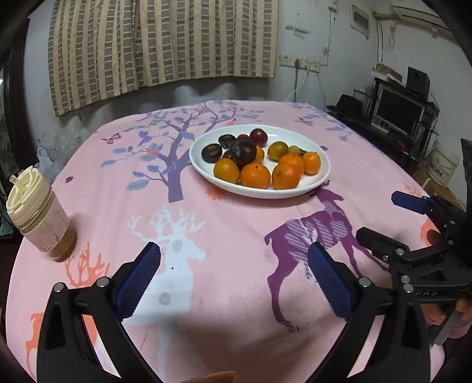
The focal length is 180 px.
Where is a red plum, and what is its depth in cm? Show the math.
Location: (259, 137)
Endpoints: (253, 129), (265, 144)
Apparent size = √((265 − 253)² + (144 − 129)²) = 19 px
True size ≈ 4.0 cm
Depth = focal length × true size / apparent size = 180 × 4.0 / 19 = 37.9 cm
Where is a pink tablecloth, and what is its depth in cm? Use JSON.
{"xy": [236, 235], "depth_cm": 21.4}
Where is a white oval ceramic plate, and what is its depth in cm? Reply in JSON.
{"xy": [295, 138], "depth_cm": 38.4}
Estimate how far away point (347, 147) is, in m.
0.40
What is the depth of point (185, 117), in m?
0.53
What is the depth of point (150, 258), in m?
0.09
